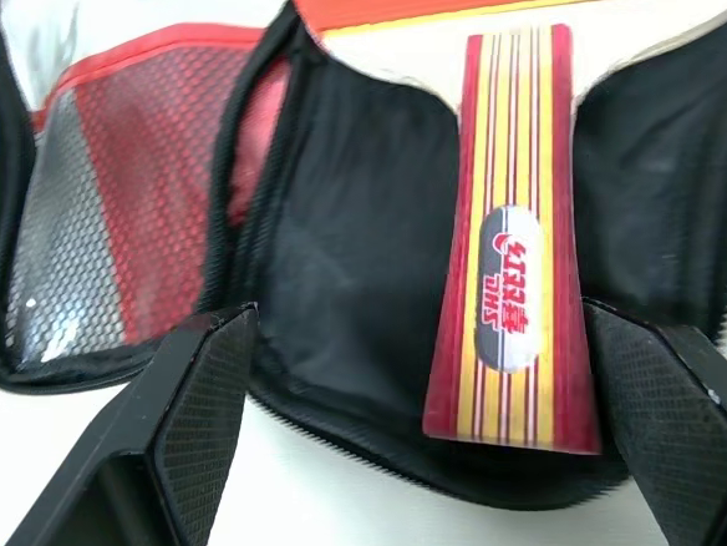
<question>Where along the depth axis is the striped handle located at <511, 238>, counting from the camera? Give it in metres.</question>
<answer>0.100</answer>
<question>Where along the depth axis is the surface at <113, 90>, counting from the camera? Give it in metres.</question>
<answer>0.175</answer>
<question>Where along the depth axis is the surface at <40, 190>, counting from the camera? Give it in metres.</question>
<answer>0.183</answer>
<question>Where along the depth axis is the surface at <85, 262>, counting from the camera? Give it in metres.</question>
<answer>0.164</answer>
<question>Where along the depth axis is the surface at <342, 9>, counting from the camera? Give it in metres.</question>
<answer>0.142</answer>
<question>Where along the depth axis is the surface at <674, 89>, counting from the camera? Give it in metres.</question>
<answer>0.112</answer>
